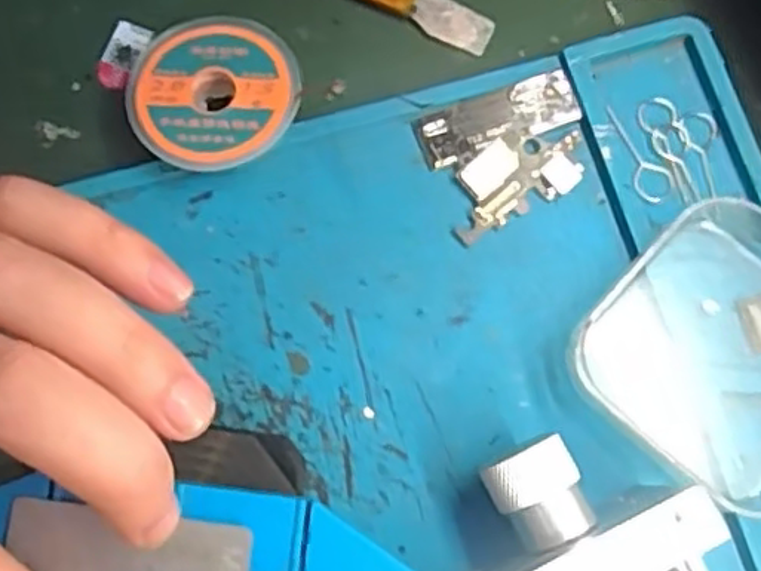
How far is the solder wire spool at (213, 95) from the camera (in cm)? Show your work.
Edge pixels: (124, 95), (300, 95)
Actual span ≈ 4.7 cm
Apparent span = 300 − 124 = 176 px
Focal length ≈ 850 px
Distance = focal length × actual span ÷ apparent span = 850 × 4.7 ÷ 176 = 22.7 cm
